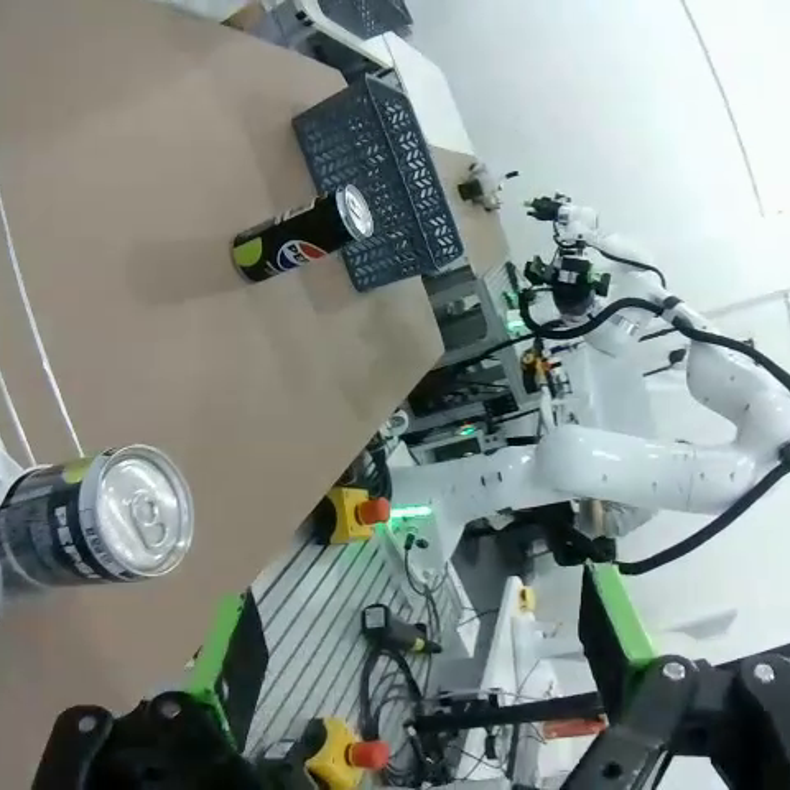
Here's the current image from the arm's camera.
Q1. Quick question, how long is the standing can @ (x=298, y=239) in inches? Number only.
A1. 5.9

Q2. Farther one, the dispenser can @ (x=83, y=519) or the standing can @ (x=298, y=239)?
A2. standing can

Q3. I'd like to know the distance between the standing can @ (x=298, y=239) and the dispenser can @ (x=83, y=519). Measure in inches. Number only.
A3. 16.5

